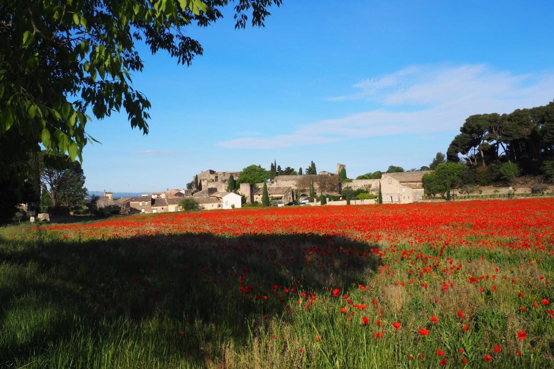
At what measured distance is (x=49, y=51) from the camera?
11.9 feet

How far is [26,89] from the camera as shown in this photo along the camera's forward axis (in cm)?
299

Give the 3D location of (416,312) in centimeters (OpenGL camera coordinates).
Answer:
(184, -169, -421)

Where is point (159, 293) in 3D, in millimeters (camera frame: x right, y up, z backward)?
(-1827, -1695, -4977)

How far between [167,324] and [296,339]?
5.22ft

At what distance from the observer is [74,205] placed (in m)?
64.4

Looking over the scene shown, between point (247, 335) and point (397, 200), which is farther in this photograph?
point (397, 200)

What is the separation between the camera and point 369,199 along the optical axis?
67.9m

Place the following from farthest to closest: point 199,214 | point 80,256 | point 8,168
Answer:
point 199,214, point 80,256, point 8,168

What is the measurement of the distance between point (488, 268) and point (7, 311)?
7.80m

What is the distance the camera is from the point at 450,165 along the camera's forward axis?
6938cm

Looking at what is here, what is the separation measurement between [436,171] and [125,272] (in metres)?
73.1

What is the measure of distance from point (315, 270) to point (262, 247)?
3.08 m

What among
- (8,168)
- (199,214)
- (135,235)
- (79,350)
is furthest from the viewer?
(199,214)

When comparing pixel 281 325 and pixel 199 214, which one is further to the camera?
pixel 199 214

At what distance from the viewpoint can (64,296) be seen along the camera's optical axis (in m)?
4.66

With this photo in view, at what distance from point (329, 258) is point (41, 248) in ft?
26.2

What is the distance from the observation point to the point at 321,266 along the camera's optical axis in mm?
6902

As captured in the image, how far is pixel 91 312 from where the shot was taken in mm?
4059

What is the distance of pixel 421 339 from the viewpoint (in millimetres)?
3416

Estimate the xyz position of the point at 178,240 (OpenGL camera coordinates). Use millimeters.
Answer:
(-3495, -1997, -11320)

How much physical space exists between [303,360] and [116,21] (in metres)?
3.93

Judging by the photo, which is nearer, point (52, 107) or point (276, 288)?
point (52, 107)
